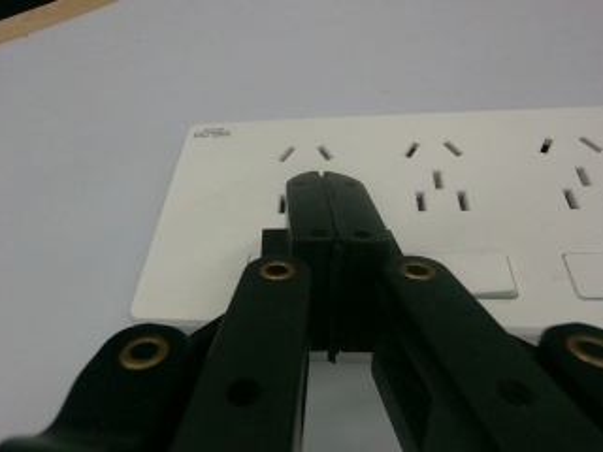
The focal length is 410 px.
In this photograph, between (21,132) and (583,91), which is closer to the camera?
(583,91)

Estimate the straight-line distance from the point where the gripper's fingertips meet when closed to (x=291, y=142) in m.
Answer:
0.058

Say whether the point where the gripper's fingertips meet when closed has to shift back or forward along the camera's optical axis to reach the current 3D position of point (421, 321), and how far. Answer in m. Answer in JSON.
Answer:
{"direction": "back", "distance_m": 0.046}

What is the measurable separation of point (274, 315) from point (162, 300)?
0.065 metres

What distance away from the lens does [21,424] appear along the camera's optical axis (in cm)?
12.5

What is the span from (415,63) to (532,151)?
102 mm

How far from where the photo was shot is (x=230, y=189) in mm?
146

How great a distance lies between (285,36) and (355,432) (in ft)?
0.728

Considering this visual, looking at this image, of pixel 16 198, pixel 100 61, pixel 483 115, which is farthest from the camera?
pixel 100 61

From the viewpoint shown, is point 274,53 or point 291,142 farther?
point 274,53

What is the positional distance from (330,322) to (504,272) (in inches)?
2.15

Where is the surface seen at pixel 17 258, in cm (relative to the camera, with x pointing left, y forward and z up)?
(11.8, 16.6, -1.4)

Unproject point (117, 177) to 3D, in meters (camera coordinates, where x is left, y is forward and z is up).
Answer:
(0.086, 0.190, 0.022)

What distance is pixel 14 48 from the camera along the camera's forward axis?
0.281m

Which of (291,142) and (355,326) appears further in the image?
(291,142)

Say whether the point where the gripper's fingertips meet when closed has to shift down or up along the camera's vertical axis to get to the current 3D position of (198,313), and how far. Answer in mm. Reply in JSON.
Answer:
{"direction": "down", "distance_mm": 23}

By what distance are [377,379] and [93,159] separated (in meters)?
0.177

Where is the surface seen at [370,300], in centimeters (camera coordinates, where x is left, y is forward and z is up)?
(-1.5, 8.8, -1.6)

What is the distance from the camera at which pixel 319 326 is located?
0.091 meters

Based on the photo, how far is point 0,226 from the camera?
0.585 ft

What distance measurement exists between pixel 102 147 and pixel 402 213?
156mm

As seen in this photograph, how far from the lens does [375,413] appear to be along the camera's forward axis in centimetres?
11.7

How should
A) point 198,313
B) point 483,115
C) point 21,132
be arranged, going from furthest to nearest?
point 21,132
point 483,115
point 198,313

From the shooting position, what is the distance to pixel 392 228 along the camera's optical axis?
0.127m

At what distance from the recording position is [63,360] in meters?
0.137

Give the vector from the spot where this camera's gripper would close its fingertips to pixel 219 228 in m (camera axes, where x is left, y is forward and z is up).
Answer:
(0.034, 0.024, 0.001)

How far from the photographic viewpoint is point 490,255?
11.7 centimetres
